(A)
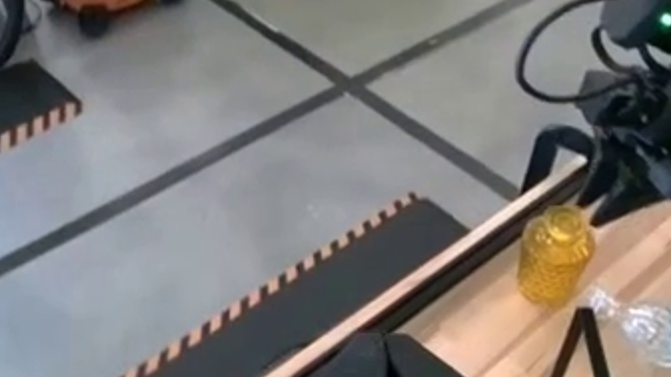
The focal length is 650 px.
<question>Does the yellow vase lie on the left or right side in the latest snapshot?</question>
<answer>right</answer>
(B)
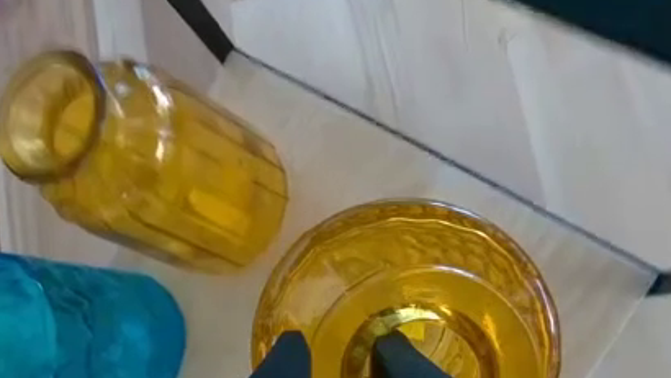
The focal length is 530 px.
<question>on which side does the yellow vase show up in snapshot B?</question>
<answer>left</answer>
